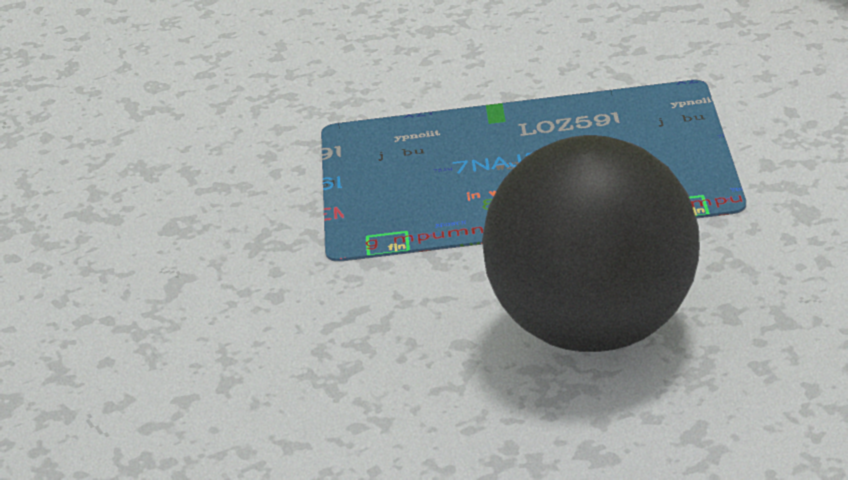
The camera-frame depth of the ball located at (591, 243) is 38.1 cm.
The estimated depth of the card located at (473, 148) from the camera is 47.0 cm.
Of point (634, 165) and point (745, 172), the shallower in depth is point (634, 165).
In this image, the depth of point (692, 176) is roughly 45.2 cm.
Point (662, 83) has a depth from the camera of 48.5 cm.
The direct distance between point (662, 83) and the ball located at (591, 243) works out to 11.2 cm.
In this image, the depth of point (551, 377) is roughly 40.2 cm.
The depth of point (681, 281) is 39.1 cm.
